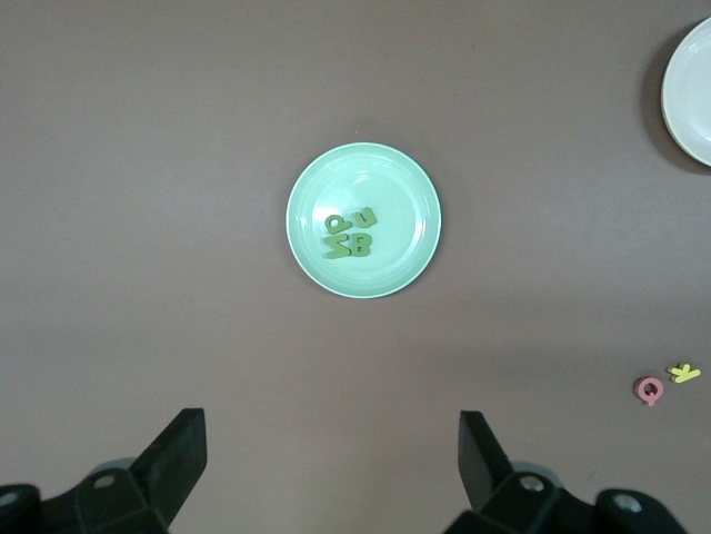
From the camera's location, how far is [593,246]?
1.874ft

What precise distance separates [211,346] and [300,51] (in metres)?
0.42

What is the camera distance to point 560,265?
1.884 ft

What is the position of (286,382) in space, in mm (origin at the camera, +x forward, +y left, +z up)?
(598, 101, -153)

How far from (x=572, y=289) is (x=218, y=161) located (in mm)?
508

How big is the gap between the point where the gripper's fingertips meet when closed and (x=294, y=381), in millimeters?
450

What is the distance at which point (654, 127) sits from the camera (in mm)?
558

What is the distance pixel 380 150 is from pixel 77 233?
1.425 ft

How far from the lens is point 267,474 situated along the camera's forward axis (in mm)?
608

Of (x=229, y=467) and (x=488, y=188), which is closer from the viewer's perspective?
(x=488, y=188)

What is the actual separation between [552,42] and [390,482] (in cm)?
63.0

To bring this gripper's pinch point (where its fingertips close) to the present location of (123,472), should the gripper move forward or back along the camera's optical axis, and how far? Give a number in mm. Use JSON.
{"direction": "back", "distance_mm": 54}

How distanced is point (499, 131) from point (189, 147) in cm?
41.6

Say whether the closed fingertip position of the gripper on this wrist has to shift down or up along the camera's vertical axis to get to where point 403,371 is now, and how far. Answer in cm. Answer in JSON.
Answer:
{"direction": "down", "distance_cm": 7.4}

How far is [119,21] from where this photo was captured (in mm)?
574

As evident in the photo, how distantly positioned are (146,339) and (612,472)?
67.5cm

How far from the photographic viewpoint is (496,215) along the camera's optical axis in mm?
573

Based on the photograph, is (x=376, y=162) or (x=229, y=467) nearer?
(x=376, y=162)

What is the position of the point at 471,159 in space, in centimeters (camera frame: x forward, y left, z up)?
(56.9, -14.9, 14.8)

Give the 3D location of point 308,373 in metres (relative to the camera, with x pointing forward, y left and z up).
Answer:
(0.596, 0.070, -0.140)

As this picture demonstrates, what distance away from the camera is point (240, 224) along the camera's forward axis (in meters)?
0.59

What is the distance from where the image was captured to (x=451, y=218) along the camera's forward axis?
22.65 inches

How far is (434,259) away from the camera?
0.58 meters

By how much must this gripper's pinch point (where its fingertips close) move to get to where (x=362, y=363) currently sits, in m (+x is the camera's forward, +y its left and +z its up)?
(0.428, -0.015, -0.063)
